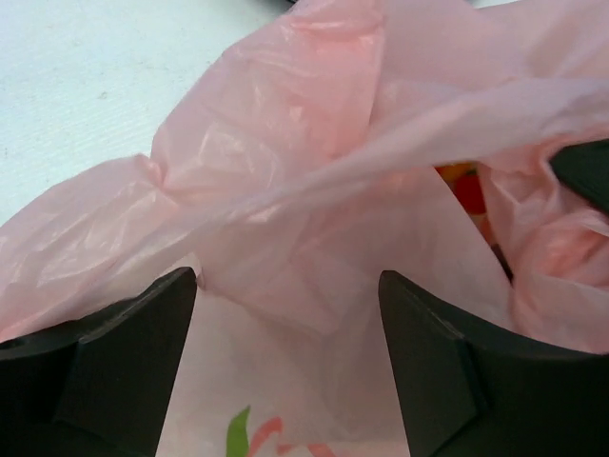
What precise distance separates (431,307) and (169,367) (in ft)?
0.28

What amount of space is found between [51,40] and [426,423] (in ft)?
0.91

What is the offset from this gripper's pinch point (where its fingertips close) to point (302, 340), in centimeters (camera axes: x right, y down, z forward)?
(0.6, 3.3, 2.7)

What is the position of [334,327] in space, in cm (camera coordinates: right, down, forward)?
(1.6, 4.3, 17.3)

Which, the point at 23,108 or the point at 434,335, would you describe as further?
the point at 23,108

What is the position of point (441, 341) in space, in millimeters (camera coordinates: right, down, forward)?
(33, 25, 87)

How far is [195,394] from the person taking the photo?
18.3 cm

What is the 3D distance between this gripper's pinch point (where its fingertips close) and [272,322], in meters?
0.04

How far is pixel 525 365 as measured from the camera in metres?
0.06

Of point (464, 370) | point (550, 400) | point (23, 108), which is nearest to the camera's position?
point (550, 400)

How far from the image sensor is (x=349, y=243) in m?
0.17

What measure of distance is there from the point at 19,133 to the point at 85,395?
0.20 metres

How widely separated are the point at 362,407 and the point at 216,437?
73 mm

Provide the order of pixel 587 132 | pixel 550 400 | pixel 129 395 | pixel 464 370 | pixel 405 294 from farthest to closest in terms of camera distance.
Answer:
pixel 587 132 → pixel 405 294 → pixel 129 395 → pixel 464 370 → pixel 550 400

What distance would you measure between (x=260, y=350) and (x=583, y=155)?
6.58 inches

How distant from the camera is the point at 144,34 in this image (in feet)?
0.75

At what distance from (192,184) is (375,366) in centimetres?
11.8

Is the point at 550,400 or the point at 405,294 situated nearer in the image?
the point at 550,400

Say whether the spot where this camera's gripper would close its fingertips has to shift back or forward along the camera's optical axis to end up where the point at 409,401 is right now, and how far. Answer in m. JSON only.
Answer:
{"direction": "back", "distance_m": 0.037}

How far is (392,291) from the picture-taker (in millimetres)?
131

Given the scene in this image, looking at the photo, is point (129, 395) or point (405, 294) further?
point (405, 294)

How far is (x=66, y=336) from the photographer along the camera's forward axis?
0.08m

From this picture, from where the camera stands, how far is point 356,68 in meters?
0.16

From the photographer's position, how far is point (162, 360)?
0.12 m

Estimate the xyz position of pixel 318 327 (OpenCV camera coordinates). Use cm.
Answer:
(0.8, 4.4, 17.3)

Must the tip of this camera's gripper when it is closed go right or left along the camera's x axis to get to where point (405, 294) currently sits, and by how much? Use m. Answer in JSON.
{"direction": "right", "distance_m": 0.038}

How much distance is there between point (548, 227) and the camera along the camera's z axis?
0.15 m
